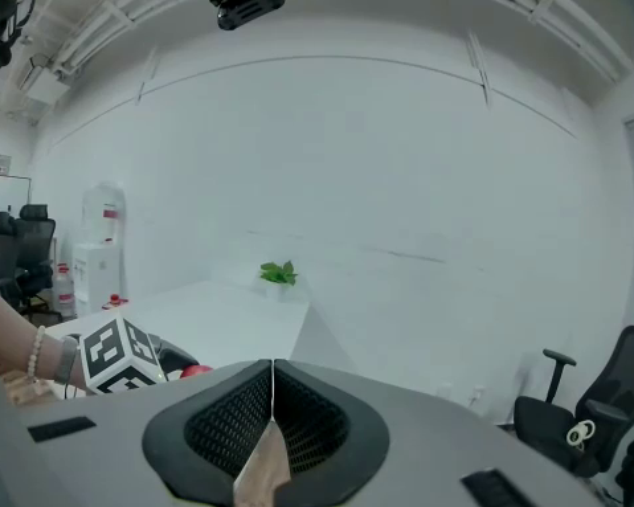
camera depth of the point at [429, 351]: 37.9 inches.
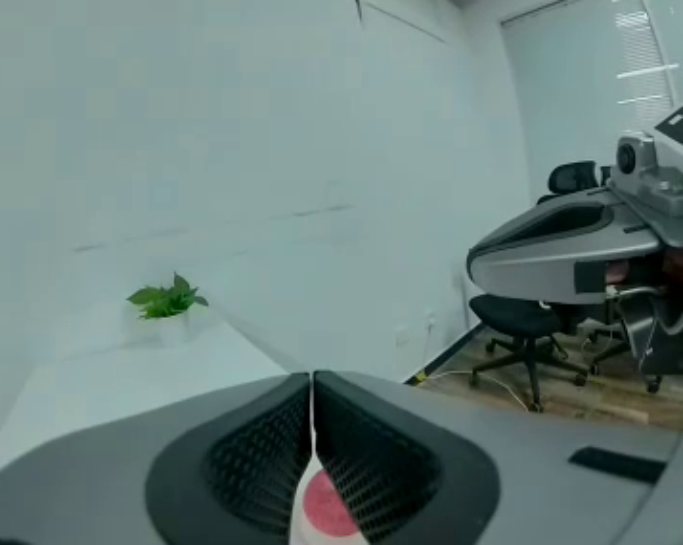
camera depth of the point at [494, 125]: 80.1 inches.
